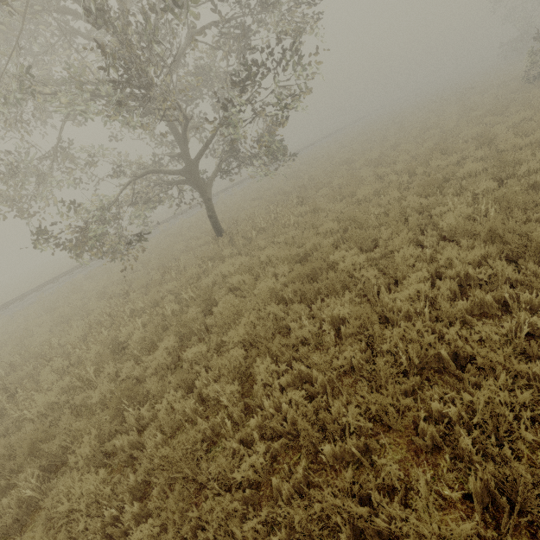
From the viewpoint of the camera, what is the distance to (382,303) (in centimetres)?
495

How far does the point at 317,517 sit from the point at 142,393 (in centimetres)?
398

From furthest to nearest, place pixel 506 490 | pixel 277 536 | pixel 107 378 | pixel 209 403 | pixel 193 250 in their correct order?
pixel 193 250 → pixel 107 378 → pixel 209 403 → pixel 277 536 → pixel 506 490

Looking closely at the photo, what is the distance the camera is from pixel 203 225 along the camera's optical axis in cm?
1817

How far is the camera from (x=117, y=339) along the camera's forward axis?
747 cm

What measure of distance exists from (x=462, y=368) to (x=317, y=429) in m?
2.01

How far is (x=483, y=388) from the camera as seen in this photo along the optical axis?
2795 millimetres

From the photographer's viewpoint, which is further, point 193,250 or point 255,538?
point 193,250

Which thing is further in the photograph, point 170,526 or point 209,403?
point 209,403

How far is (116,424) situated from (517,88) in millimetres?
23020

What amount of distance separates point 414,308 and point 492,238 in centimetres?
227

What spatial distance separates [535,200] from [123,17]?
1020cm

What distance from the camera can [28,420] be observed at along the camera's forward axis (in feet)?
18.9

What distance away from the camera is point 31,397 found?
19.9ft

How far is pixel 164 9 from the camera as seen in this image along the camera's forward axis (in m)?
6.23

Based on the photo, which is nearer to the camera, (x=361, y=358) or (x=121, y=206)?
(x=361, y=358)

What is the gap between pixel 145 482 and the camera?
12.9 ft

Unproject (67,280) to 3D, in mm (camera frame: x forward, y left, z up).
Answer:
(20195, 14830, -745)

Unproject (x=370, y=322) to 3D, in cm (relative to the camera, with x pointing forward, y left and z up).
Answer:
(432, -156, -82)

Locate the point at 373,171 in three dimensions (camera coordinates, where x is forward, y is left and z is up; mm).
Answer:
(11738, -4400, 4194)

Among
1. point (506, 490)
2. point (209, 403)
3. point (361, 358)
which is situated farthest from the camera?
point (209, 403)

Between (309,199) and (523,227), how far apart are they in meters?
9.35

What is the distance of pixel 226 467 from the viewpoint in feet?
10.9
